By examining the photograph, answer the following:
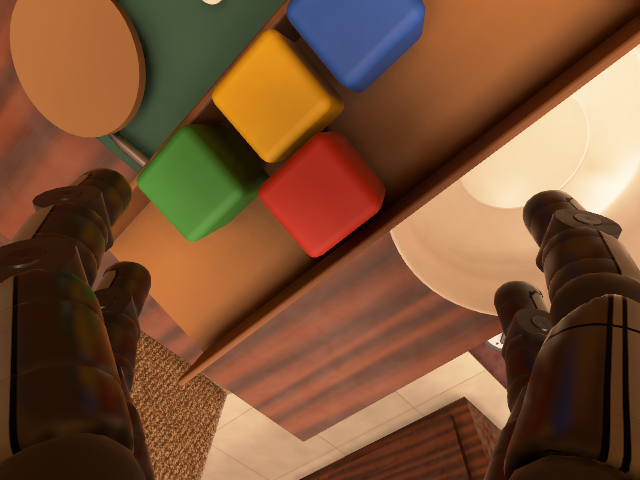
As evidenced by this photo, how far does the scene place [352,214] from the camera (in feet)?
0.616

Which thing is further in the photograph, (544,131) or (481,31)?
(544,131)

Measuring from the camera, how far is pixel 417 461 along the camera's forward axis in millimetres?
1475

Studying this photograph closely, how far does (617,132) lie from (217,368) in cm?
50.1

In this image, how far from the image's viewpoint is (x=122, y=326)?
11.4 cm

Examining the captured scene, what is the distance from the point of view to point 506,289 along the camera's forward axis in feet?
0.457

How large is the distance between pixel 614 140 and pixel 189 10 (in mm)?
368

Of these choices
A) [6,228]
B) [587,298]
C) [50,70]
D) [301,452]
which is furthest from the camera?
[301,452]

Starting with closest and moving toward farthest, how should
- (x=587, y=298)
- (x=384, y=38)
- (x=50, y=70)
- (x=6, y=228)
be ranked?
(x=587, y=298) < (x=384, y=38) < (x=50, y=70) < (x=6, y=228)

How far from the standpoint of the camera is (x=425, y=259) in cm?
33.2

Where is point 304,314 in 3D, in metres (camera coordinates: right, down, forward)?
(-0.018, 0.089, 0.446)

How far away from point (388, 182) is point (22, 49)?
0.323 m

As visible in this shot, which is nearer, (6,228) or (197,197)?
(197,197)

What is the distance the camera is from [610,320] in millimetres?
63

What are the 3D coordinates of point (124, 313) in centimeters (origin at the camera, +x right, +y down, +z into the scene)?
(-6.2, 2.3, 11.8)

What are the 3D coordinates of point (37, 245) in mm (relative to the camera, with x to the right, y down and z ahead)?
(-58, 1, 77)

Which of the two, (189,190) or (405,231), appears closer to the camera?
(189,190)

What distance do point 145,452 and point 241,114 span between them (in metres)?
0.151

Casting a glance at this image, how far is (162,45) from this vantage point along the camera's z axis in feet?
1.000

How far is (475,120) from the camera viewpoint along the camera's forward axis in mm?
208

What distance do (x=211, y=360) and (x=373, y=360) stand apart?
0.275 metres

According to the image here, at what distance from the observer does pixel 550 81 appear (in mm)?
195

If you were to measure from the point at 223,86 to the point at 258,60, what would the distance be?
0.87 inches
